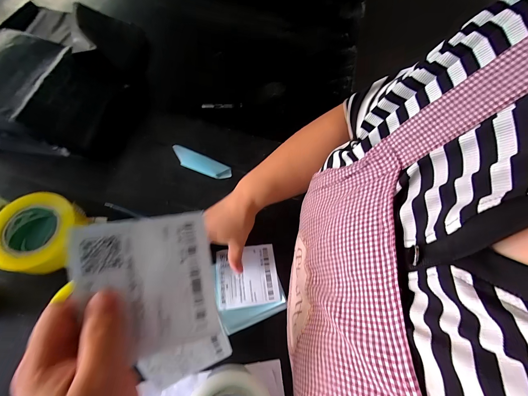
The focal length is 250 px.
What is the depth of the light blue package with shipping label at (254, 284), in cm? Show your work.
Edge pixels: (223, 249), (243, 329)
Physical span ≈ 13.8 cm
Span in pixels = sqrt((243 - 223)^2 + (329 - 249)^2) = 82 px
Depth = focal length * physical span / span in pixels = 250 * 13.8 / 82 = 42.1 cm
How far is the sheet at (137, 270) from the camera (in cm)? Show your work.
Edge pixels: (72, 298), (214, 281)
Physical span ≈ 11.6 cm
Span in pixels = sqrt((214 - 72)^2 + (298 - 281)^2) = 143 px
Depth = focal length * physical span / span in pixels = 250 * 11.6 / 143 = 20.3 cm
